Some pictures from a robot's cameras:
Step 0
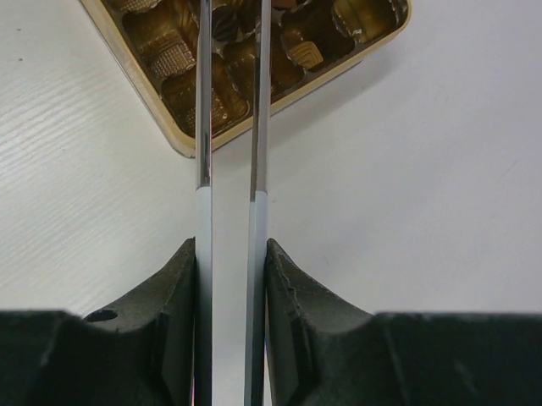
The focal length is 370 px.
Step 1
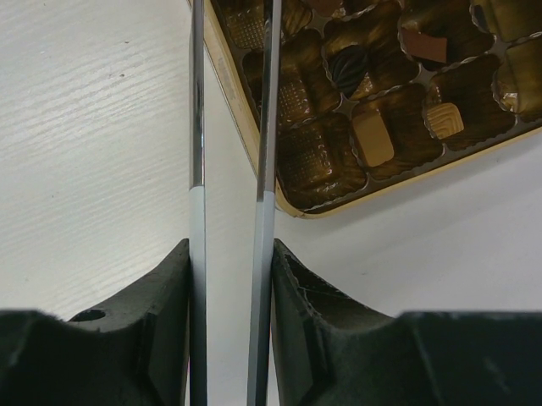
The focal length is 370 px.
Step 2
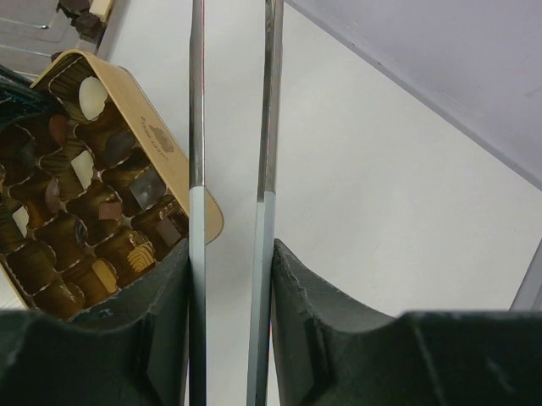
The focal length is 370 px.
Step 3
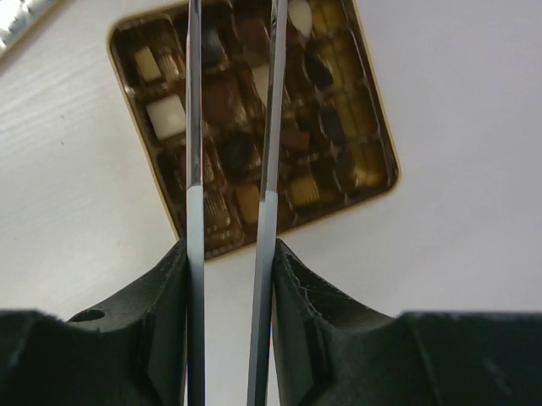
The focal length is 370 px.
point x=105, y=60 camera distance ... 0.284 m.
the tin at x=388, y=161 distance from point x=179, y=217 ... 0.168 m.
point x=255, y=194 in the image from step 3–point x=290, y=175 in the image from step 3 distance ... 0.032 m.
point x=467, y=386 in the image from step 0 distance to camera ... 0.032 m.
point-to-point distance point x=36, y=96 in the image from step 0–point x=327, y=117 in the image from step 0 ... 0.212 m.
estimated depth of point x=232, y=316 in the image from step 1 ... 0.238 m.
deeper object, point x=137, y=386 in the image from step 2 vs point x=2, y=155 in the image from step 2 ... Point x=2, y=155 in the image from step 2.
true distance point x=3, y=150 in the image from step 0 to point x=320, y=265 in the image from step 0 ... 0.240 m.
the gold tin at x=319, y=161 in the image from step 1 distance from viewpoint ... 0.233 m.
